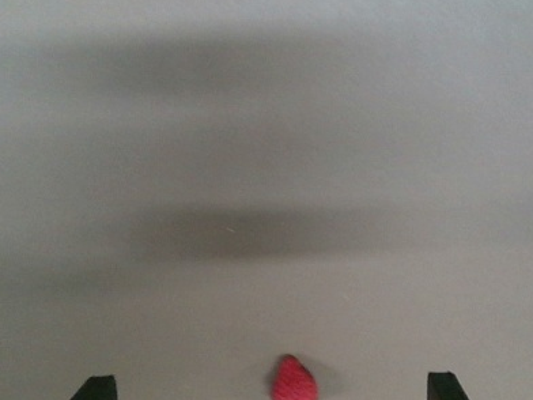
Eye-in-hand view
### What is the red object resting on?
A plain greyish surface

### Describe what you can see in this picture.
A red, textured object that looks like a strawberry sits at the bottom edge of a plain greyish surface, between two dark gripper tips.

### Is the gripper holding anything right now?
No, nothing

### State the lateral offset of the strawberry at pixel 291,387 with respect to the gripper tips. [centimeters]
0.2 right

